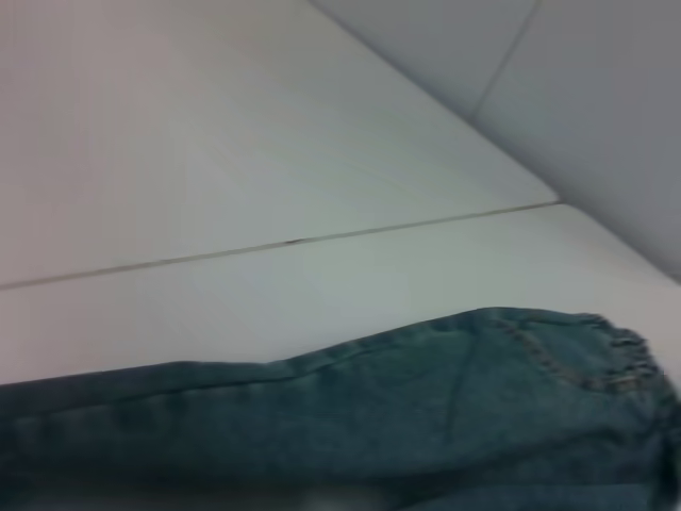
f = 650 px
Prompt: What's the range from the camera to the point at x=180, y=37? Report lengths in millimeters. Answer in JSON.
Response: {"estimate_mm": 745}

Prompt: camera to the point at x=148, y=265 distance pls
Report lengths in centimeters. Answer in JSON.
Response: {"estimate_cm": 40.8}

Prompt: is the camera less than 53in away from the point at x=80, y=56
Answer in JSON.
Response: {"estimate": true}

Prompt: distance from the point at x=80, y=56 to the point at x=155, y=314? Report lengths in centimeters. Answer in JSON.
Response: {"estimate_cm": 34.2}

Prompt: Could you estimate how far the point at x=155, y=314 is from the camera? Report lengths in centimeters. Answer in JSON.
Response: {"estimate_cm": 37.6}

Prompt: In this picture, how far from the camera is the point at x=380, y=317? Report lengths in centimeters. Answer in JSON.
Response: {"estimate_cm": 46.2}

